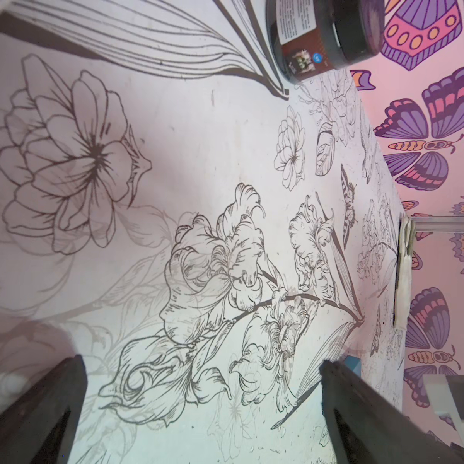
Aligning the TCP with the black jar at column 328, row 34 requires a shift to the right.
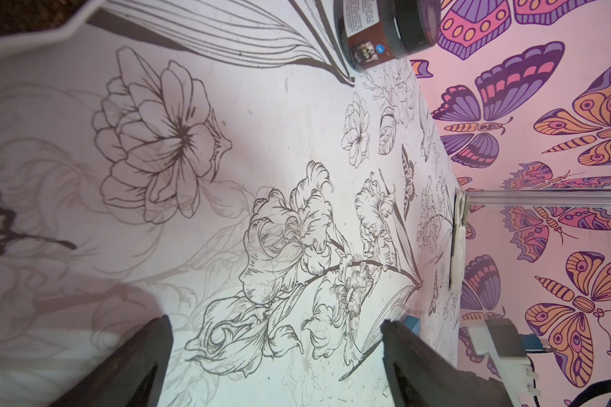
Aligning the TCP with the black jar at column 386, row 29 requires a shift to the right.
